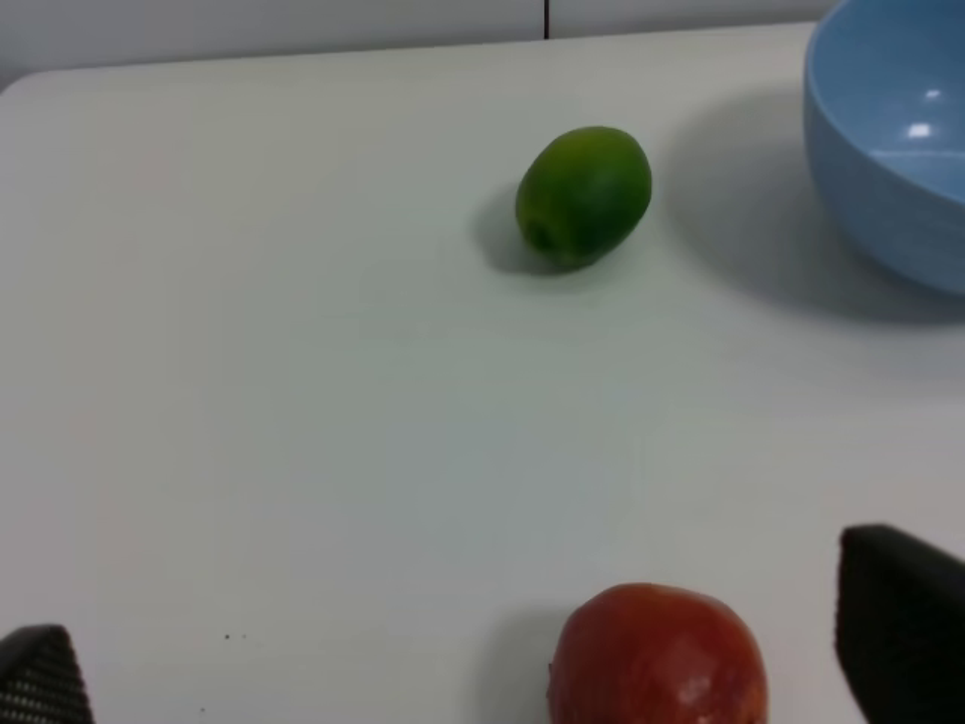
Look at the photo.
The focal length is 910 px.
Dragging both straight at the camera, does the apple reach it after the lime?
no
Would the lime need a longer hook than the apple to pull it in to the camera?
yes
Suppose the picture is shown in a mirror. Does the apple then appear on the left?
yes
